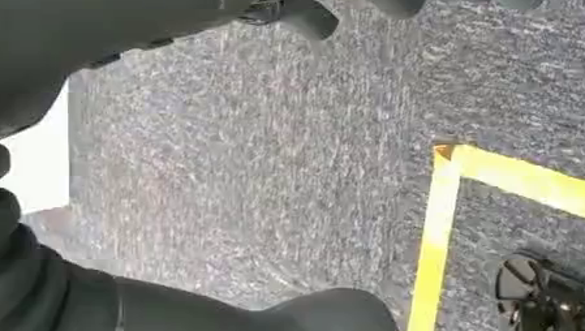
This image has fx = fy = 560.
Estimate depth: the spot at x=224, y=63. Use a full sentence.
In camera coordinates, the spot at x=224, y=63 has a depth of 105.3 cm.

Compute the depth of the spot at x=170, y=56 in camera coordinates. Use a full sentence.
The distance from the camera to the spot at x=170, y=56 is 119.0 cm.

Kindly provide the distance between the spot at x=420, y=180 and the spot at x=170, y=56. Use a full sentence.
A straight line from the spot at x=420, y=180 to the spot at x=170, y=56 would be 65.2 cm long.

